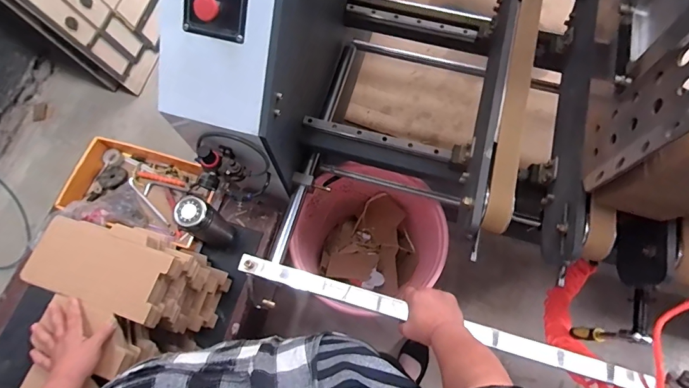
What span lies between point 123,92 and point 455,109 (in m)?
1.684

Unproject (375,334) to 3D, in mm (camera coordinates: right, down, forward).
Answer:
(97, 444, 1238)

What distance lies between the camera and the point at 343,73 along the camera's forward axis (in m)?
1.133

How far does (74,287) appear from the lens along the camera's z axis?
0.666 m

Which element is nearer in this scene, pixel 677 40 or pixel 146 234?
pixel 677 40

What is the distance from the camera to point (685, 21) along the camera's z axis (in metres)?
0.504

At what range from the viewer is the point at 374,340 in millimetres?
1239

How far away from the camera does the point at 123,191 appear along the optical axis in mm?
1071

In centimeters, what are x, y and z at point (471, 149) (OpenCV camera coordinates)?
(27.3, -9.6, 84.0)

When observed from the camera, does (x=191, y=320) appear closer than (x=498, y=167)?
No

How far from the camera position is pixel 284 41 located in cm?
70.5

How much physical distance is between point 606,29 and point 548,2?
3.243 ft

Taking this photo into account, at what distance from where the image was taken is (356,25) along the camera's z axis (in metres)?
1.097

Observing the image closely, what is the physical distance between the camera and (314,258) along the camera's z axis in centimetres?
126.6

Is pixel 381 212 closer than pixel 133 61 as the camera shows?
Yes

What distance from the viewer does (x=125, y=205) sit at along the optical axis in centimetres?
104.9

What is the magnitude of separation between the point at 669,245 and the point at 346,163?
727 millimetres

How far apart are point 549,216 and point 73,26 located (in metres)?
2.205

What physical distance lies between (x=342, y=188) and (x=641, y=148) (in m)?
0.819

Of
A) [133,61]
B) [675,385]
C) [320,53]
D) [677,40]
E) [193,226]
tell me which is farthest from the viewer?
[133,61]

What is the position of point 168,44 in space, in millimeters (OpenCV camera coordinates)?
(-338, -288, 752)

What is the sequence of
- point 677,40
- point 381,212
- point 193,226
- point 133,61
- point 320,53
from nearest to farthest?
point 677,40, point 193,226, point 320,53, point 381,212, point 133,61

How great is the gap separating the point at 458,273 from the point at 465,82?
85.7 centimetres
